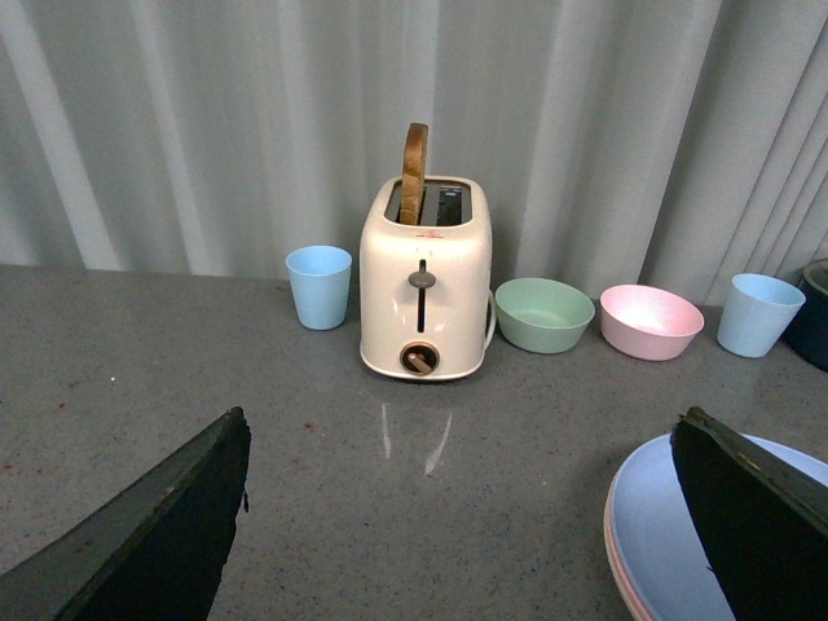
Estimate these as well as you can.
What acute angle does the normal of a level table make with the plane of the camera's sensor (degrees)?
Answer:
30°
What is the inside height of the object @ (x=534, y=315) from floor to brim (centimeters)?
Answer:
4.0 centimetres
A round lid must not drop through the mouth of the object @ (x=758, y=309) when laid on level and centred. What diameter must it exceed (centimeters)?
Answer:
7.2 centimetres
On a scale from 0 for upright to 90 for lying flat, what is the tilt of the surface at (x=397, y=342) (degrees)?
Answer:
0°
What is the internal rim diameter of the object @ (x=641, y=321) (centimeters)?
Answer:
10.4 centimetres
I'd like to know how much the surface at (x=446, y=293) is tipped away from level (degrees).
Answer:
88°
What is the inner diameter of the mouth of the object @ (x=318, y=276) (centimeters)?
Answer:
7.4 centimetres
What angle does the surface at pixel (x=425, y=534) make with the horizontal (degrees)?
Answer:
0°
